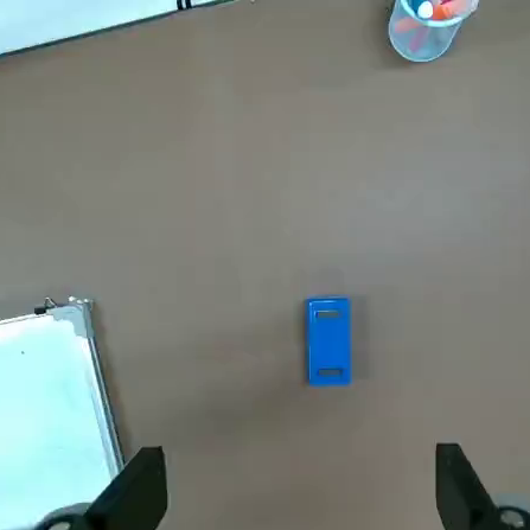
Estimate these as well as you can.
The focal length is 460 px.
The approach-axis offset between the TCP and the blue eraser located at (330, 340) is 40.4 cm.
Centering the tool tip on the blue eraser located at (330, 340) calls for a sideways translation of 0.7 cm right.
